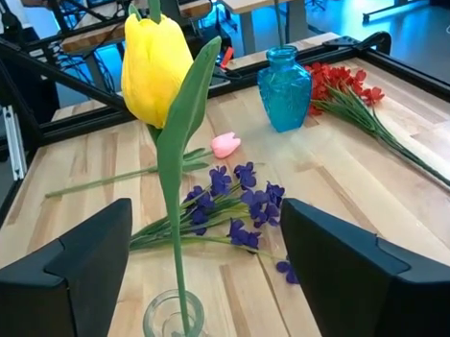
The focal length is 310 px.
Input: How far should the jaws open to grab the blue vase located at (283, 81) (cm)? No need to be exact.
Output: 8 centimetres or so.
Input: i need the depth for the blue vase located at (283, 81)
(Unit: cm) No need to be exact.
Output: I'd say 46 centimetres.
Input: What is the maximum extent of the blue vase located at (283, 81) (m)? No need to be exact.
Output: I make the blue vase located at (283, 81) about 0.13 metres.
